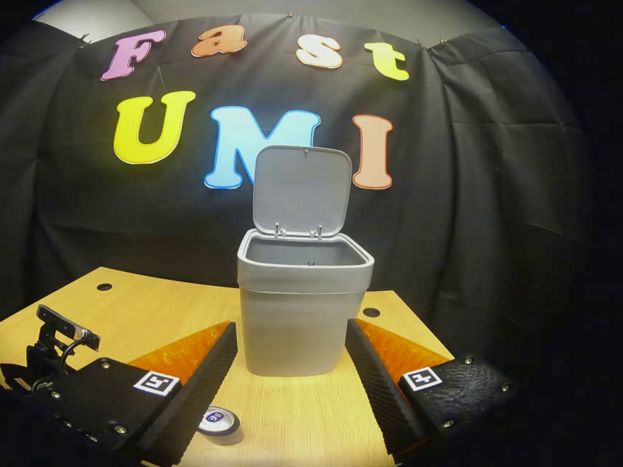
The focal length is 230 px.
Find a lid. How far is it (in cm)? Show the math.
Location: (301, 173)
Edges: (253, 187), (349, 195)
Apparent span = sqrt((349 - 253)^2 + (195 - 187)^2) = 96 px
Actual span: about 19.1 cm
Distance from the camera = focal length * actual span / apparent span = 230 * 19.1 / 96 = 45.8 cm
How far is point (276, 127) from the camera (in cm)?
63.8
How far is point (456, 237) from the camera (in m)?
0.713
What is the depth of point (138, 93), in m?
0.529
